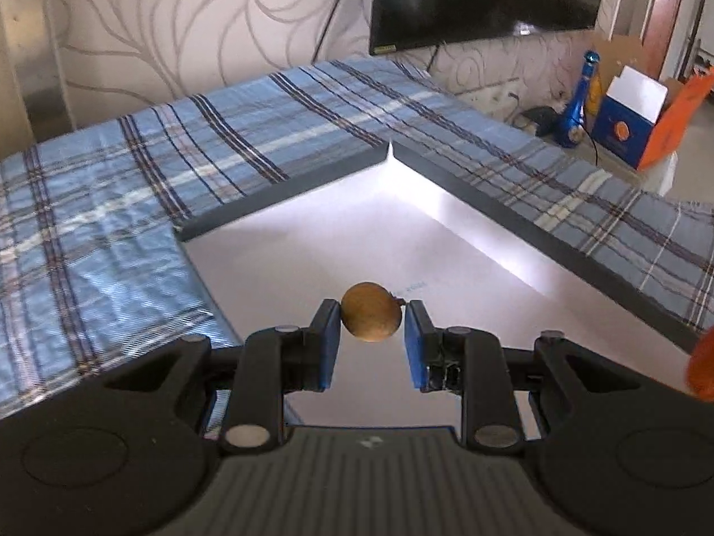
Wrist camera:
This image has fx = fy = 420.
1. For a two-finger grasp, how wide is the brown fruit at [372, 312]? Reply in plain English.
A gripper closing on the brown fruit at [372, 312] needs an opening of about 2.1 centimeters.
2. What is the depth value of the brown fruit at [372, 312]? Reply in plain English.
The brown fruit at [372, 312] is at a depth of 13.9 centimeters.
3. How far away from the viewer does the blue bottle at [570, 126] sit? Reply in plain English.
Measured from the camera, the blue bottle at [570, 126] is 116.8 centimeters away.
